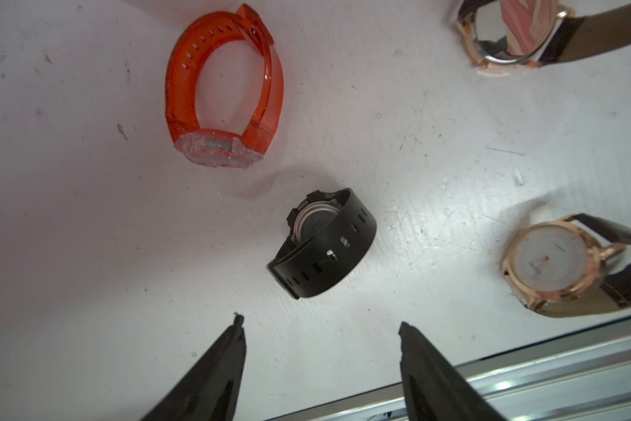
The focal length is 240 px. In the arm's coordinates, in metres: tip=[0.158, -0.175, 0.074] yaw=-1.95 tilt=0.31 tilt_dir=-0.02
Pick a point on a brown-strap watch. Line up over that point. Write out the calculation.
Brown-strap watch: at (577, 264)
Going straight down, the gripper lands at: (330, 266)
Error right in the picture ≈ 0.120 m
Error up in the picture ≈ 0.020 m
Picture right, in the arm's axes = (cos(yaw), sin(yaw)) = (cos(-1.95), sin(-1.95)) = (-0.370, -0.929)
Picture up, in the arm's axes = (-sin(yaw), cos(yaw)) = (0.929, -0.370)
Move = error right · picture right + error up · picture up = 0.120 · (-0.370, -0.929) + 0.020 · (0.929, -0.370) = (-0.026, -0.119) m
New position = tip + move = (0.158, -0.175) + (-0.026, -0.119) = (0.132, -0.294) m
Distance to move = √((-0.026)² + (-0.119)²) = 0.122 m
Lined up before the move (within 0.02 m)? 0.122 ≥ 0.02, so no
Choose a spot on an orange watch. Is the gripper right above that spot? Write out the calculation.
Orange watch: at (211, 147)
Going straight down, the gripper lands at: (330, 266)
Error right in the picture ≈ -0.058 m
Error up in the picture ≈ 0.073 m
Picture right, in the arm's axes = (cos(yaw), sin(yaw)) = (cos(-1.95), sin(-1.95)) = (-0.370, -0.929)
Picture up, in the arm's axes = (-sin(yaw), cos(yaw)) = (0.929, -0.370)
Move = error right · picture right + error up · picture up = -0.058 · (-0.370, -0.929) + 0.073 · (0.929, -0.370) = (0.089, 0.027) m
New position = tip + move = (0.158, -0.175) + (0.089, 0.027) = (0.247, -0.148) m
Distance to move = √(0.089² + 0.027²) = 0.093 m
Lined up (within 0.02 m)? 0.093 ≥ 0.02, so no
